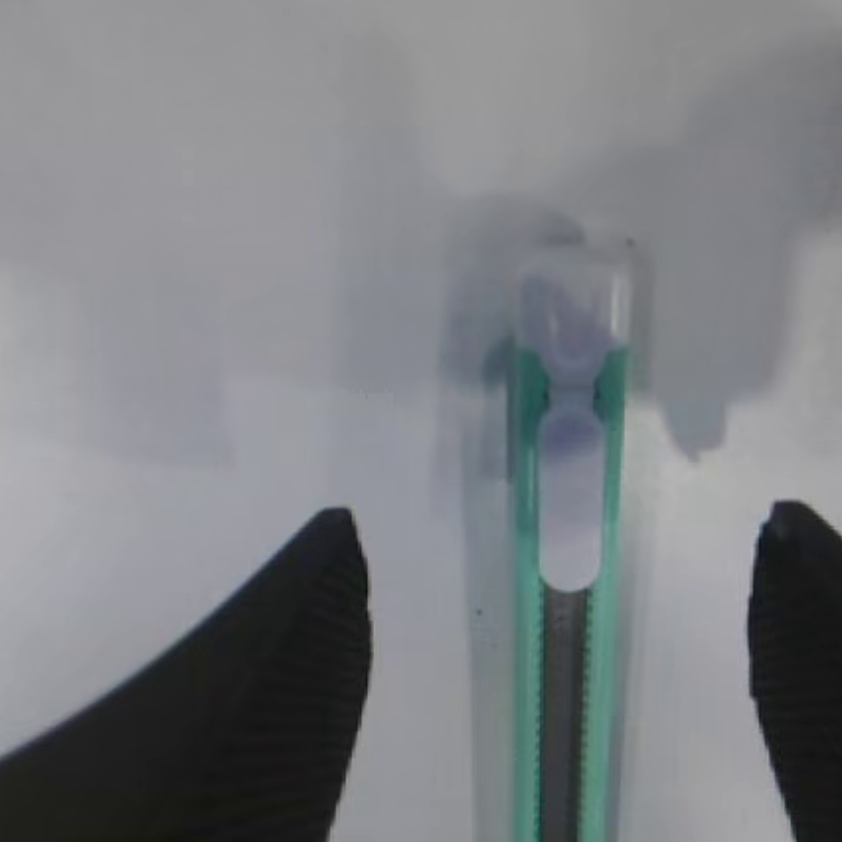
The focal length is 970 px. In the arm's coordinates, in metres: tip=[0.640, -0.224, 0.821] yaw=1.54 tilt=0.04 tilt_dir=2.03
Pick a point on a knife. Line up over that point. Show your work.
Knife: pixel (566, 546)
Going straight down, the gripper lands at: (550, 479)
Error right in the image ≈ 0.002 m
Error up in the image ≈ -0.010 m
Image right, in the arm's axes = (cos(yaw), sin(yaw)) = (cos(1.54), sin(1.54)) = (0.031, 1.000)
Image up, in the arm's axes = (-sin(yaw), cos(yaw)) = (-1.000, 0.031)
Move = error right × image right + error up × image up = 0.002 × (0.031, 1.000) + (-0.010) × (-1.000, 0.031) = (0.010, 0.002) m
Target = tip + move = (0.640, -0.224) + (0.010, 0.002) = (0.650, -0.222) m
Length of the move = √(0.010² + 0.002²) = 0.010 m
Lined up before the move (within 0.02 m)? 0.010 < 0.02, so yes
